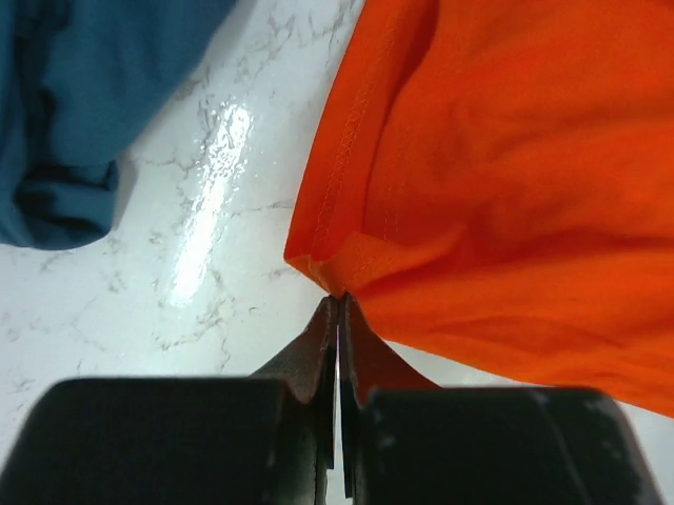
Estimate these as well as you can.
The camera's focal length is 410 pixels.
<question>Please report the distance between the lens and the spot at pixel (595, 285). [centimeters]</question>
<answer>20.6 centimeters</answer>
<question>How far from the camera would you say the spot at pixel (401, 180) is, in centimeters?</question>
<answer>19.1 centimeters</answer>
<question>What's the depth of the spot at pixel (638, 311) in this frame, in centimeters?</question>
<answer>21.6 centimeters</answer>
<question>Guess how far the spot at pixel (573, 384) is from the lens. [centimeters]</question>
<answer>23.4 centimeters</answer>
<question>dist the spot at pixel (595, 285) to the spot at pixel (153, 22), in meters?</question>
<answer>0.226 meters</answer>
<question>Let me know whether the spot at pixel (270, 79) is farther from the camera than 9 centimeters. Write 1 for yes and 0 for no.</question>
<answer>1</answer>
